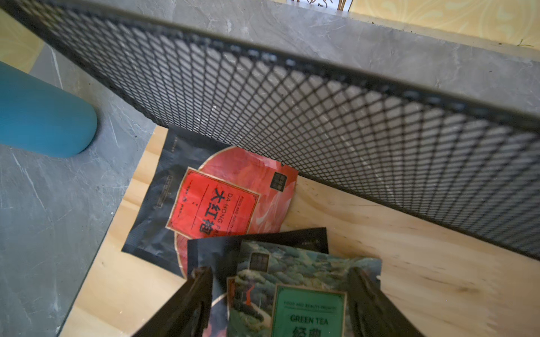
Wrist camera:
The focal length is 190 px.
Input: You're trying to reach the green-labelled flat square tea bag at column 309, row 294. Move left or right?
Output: right
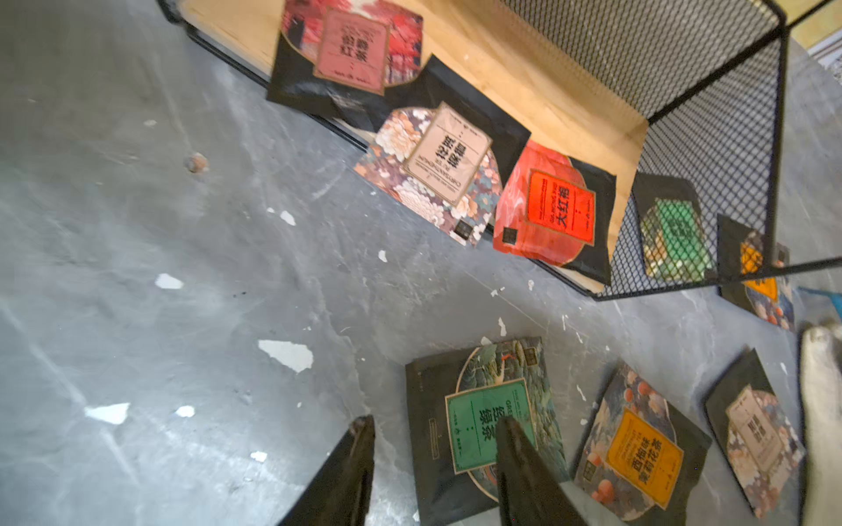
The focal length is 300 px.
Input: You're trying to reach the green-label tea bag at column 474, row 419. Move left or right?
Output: right
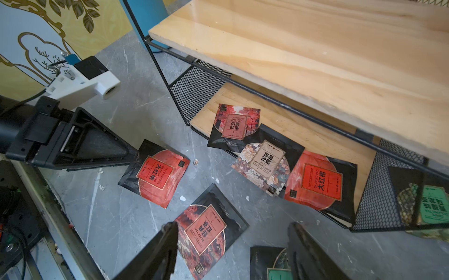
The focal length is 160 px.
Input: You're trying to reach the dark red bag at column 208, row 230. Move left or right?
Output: left
